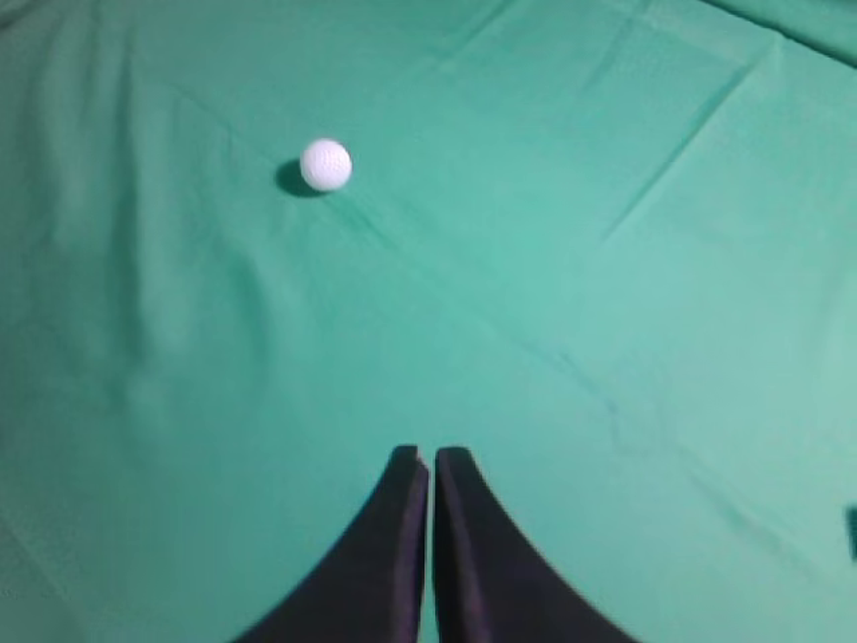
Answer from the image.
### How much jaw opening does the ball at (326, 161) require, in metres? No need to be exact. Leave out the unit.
0.04

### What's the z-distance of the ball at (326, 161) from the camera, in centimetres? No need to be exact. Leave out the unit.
49

